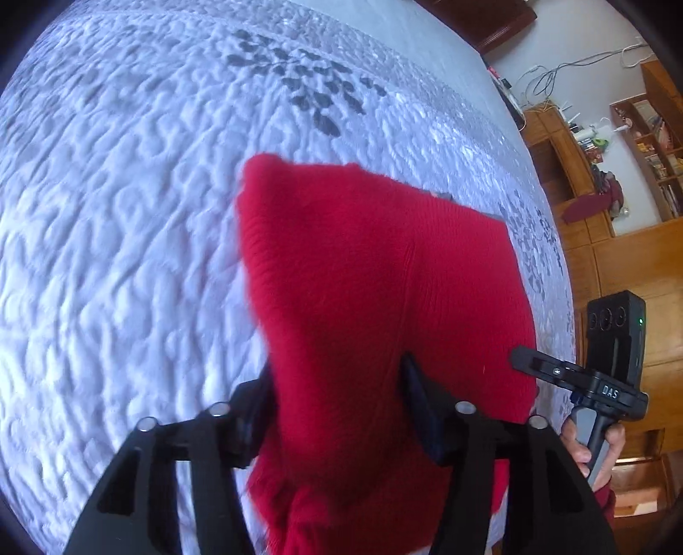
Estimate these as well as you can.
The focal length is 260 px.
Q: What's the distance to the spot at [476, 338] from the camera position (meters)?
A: Roughly 0.154m
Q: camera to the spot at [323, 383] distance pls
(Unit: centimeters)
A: Roughly 9.6cm
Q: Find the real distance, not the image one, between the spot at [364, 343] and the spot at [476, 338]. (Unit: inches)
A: Roughly 3.6in
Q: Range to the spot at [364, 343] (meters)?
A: Roughly 0.110m
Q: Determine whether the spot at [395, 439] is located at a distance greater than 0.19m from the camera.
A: No
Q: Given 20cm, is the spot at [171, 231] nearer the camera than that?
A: Yes
